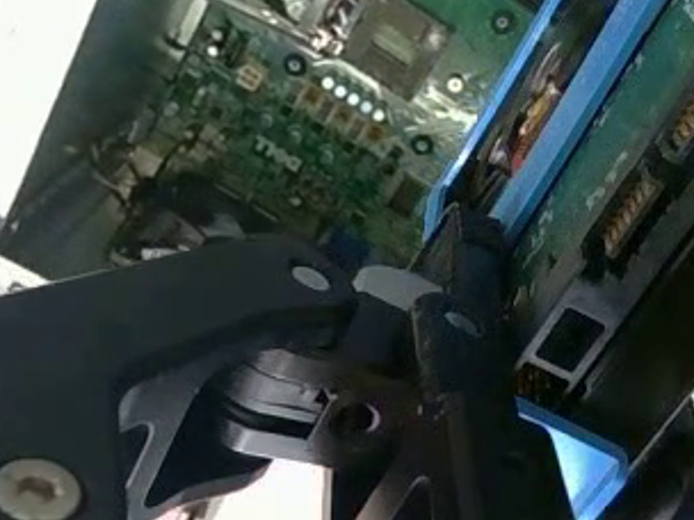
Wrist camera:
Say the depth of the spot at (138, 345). 0.089 meters, roughly.
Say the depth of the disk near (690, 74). 0.108 meters, roughly.
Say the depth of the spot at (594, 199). 0.121 meters, roughly.
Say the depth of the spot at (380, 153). 0.487 meters, roughly.
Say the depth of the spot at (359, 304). 0.116 meters, roughly.
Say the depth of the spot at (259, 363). 0.106 meters, roughly.
